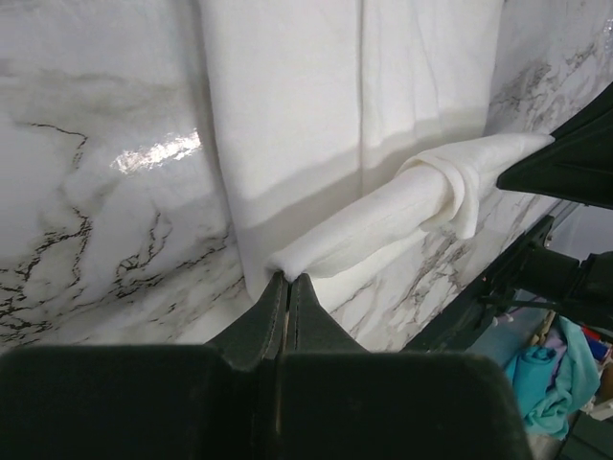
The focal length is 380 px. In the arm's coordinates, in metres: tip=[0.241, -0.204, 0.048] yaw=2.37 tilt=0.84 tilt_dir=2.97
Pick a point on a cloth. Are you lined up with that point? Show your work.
Cloth: at (330, 91)
Spot straight below the gripper: (247, 254)
Gap right in the image: about 0.046 m
Gap up in the image: about 0.067 m
Image right, in the arm's axes = (cos(yaw), sin(yaw)) = (cos(2.37), sin(2.37)) = (-0.717, 0.697)
Image up, in the arm's axes = (-sin(yaw), cos(yaw)) = (-0.697, -0.717)
Move = gap right * image right + gap up * image up = 0.046 * (-0.717, 0.697) + 0.067 * (-0.697, -0.717) = (-0.080, -0.016) m
New position = tip + move = (0.241, -0.204) + (-0.080, -0.016) = (0.161, -0.220) m
Length of the move = sqrt((-0.080)^2 + (-0.016)^2) = 0.082 m
Lined up (within 0.02 m)? 0.082 >= 0.02, so no
